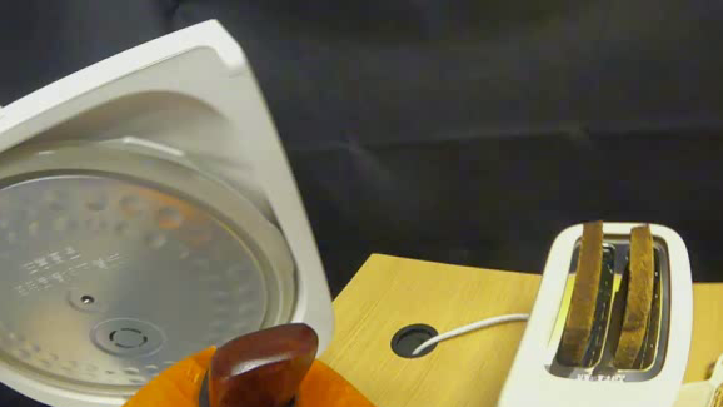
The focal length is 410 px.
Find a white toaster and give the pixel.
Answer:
[596,365]

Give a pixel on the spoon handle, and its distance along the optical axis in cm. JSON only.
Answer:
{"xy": [257, 377], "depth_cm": 8.8}

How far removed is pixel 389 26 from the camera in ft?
1.495

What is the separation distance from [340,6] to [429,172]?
0.272 meters

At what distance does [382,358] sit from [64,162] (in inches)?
15.61

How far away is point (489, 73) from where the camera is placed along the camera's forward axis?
1.482 ft

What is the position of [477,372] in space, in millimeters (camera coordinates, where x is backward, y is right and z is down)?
(-381, 134, 197)

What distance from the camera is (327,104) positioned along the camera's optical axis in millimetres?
545

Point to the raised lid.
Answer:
[94, 278]

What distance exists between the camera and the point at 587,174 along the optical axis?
48.2cm

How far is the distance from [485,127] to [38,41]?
2.638ft

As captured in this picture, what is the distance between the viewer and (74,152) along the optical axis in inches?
4.61

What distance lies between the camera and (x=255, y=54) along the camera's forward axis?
0.534 m

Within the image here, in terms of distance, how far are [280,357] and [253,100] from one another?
9.2 cm

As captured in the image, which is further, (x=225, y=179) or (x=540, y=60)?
(x=540, y=60)

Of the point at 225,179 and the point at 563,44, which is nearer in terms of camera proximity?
the point at 225,179

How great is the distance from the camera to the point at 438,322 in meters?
0.455

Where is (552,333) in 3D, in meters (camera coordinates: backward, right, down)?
(-0.228, 0.129, 0.093)

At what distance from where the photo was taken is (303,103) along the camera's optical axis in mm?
553
